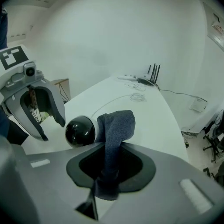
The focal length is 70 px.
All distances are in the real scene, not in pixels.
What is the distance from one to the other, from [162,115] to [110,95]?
1.049ft

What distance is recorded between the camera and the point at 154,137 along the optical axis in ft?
0.631

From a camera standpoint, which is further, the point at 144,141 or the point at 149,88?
the point at 149,88

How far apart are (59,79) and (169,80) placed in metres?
1.976

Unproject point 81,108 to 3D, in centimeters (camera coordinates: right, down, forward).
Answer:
(-15.2, -1.5, 30.9)

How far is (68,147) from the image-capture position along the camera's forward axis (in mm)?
166

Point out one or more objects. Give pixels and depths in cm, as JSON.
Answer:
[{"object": "cloth", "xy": [116, 126], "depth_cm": 10.1}]

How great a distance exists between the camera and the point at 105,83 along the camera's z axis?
601 millimetres

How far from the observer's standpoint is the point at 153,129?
0.714 ft

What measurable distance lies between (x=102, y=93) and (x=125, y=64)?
2.061 ft

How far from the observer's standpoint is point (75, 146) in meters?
0.098

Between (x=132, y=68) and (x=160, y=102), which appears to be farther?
(x=132, y=68)

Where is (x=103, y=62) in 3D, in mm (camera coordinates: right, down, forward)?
(-116, -691, 794)

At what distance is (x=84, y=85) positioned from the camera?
1.099 meters

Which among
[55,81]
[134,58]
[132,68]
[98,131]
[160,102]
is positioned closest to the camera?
[98,131]

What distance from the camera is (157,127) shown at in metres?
0.222

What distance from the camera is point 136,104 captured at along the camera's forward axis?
0.336 m

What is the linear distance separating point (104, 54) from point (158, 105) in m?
0.914
